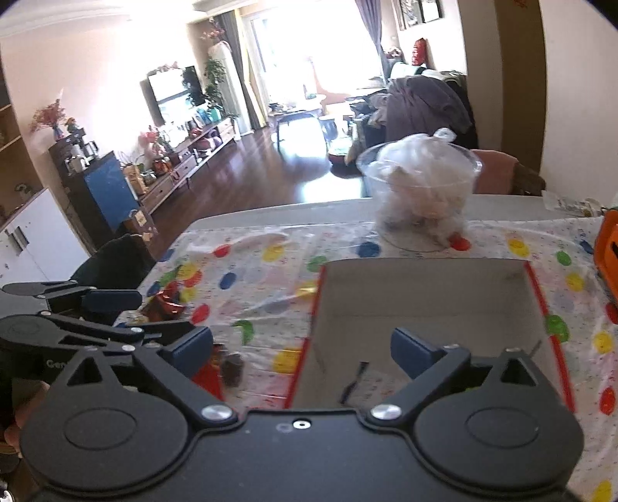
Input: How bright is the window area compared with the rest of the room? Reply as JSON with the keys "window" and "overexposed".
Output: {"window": "much brighter than the rest of the room", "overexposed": true}
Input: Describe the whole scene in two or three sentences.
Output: A table covered with a dotted sheet holds an open, shallow box with red edges and a clear tub with a whitish plastic bag in it. Black gripper parts fill the bottom of the view. Behind the table is a home interior with a dark wooden floor, a low cabinet along the left wall and a bright window at the far end.
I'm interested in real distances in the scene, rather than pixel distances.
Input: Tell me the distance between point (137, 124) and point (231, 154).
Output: approx. 1.56 m
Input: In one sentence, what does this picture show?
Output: A black gripper is held over a table with a colourful dotted cover and an open red-edged box, with a bright living room in the background.
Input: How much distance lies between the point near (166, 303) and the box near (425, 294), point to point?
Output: approx. 0.43 m
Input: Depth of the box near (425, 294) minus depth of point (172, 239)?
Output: approx. -2.01 m
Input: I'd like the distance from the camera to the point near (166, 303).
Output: approx. 0.47 m
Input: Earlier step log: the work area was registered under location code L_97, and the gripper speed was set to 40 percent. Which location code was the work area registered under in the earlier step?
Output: The work area was registered under location code L_97.
